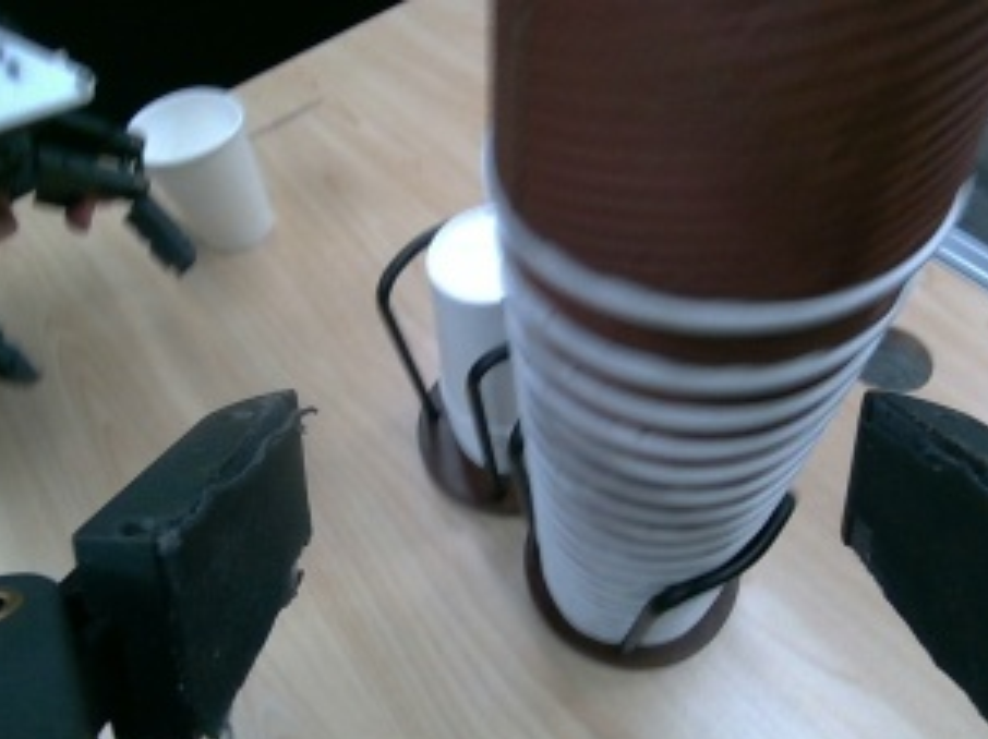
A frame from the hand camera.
longest extent of the loose white cup near x=204, y=158 = 11 cm.
the loose white cup near x=204, y=158 physical width = 6 cm.
